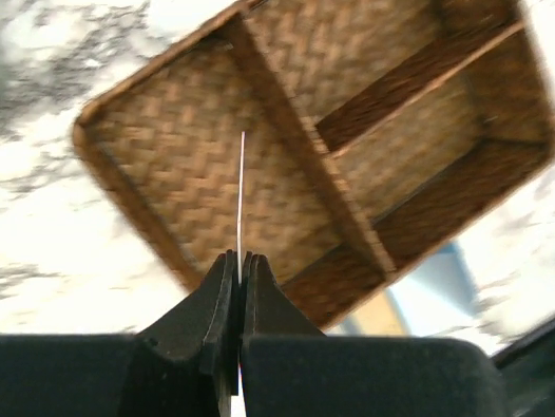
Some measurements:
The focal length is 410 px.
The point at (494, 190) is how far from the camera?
0.289 m
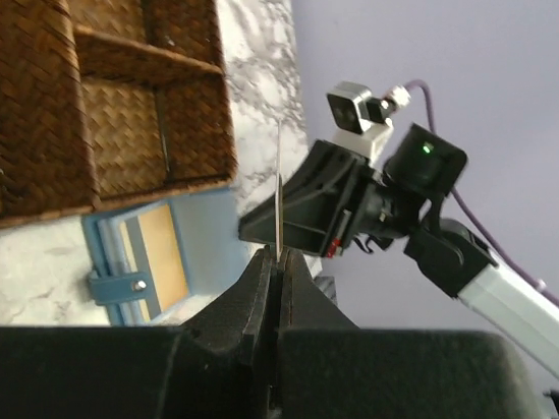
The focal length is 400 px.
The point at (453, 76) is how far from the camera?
0.653 m
